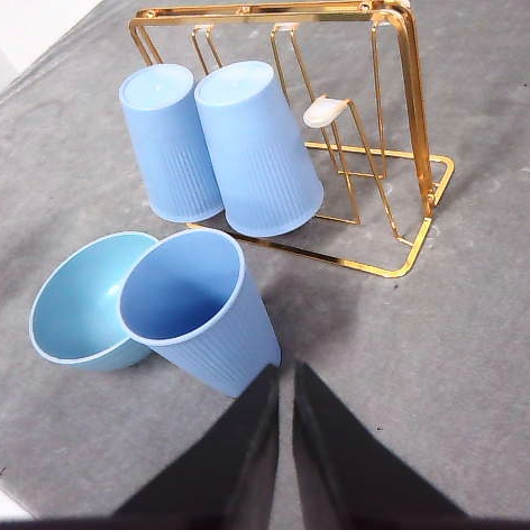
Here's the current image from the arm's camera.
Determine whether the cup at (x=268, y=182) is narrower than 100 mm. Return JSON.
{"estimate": true}
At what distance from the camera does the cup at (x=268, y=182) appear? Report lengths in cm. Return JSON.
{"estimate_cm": 36.2}
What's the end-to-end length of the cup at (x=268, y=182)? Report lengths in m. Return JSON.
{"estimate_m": 0.125}
